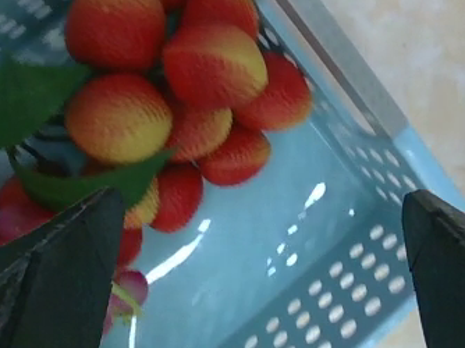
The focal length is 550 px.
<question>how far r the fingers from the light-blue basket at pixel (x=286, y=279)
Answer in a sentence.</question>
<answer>The light-blue basket at pixel (x=286, y=279) is located 17 cm from the end effector's fingertips.</answer>
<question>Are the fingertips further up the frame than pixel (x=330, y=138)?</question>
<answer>No.</answer>
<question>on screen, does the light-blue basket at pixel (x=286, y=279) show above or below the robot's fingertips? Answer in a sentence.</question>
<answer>The light-blue basket at pixel (x=286, y=279) appears below the robot's fingertips in the photo.</answer>
